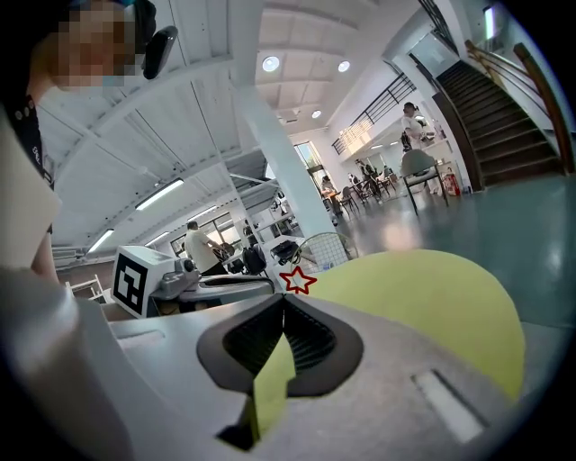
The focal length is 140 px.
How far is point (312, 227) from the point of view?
1.199 metres

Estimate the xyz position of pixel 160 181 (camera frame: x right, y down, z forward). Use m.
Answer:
(-2.555, -0.958, 2.159)

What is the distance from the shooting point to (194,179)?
113.24 inches

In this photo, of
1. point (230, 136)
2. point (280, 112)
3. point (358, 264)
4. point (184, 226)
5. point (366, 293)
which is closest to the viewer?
point (366, 293)

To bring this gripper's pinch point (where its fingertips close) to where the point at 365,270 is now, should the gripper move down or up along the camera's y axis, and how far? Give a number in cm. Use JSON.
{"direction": "down", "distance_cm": 9.4}

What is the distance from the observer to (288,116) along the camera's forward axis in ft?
16.231

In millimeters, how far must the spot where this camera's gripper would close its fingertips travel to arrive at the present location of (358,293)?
349

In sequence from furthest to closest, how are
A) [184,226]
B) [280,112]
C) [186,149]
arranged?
[280,112], [184,226], [186,149]

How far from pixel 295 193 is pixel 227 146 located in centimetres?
226.3

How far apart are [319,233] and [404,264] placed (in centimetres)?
87.8

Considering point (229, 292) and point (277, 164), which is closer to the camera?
point (229, 292)

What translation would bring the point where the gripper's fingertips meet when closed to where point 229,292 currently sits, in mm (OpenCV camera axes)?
(-50, 15, 23)

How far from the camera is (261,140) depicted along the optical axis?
1.202 meters

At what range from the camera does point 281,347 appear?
10.78 inches

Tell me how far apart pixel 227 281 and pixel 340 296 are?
0.344 meters

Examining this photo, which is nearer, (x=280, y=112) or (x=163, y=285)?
(x=163, y=285)

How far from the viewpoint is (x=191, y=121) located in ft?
4.706

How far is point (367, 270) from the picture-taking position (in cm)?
41.2

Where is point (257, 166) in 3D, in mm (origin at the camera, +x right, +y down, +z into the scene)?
(-380, -883, 1837)

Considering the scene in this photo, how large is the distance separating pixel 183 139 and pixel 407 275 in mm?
2848

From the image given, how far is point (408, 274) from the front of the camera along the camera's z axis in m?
0.287

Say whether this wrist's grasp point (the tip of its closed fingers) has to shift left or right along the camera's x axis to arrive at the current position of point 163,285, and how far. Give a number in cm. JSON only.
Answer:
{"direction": "left", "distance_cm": 12.0}

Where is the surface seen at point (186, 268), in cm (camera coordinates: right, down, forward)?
(-12.8, 5.4, 15.3)

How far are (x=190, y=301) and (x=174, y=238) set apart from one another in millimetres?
5080

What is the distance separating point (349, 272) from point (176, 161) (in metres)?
3.094

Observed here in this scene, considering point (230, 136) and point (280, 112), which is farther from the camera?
point (280, 112)

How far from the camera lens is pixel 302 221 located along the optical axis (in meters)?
1.225
